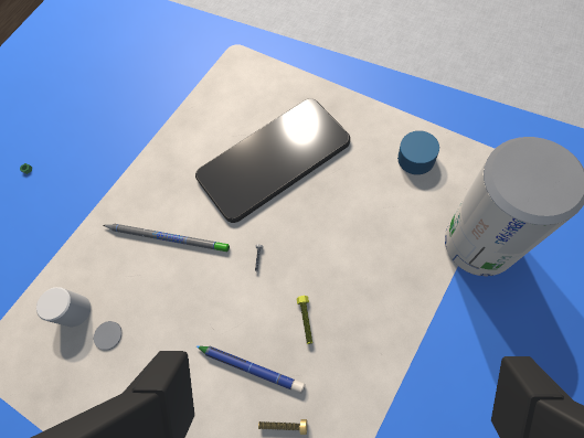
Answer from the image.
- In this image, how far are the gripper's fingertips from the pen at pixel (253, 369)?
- I'd put it at 22 centimetres.
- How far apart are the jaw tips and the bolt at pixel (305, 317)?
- 22 centimetres away.
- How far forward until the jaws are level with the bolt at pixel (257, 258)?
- About 24 centimetres.
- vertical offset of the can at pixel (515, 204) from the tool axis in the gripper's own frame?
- Approximately 3 centimetres up.
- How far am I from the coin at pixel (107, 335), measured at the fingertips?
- About 31 centimetres straight-line.
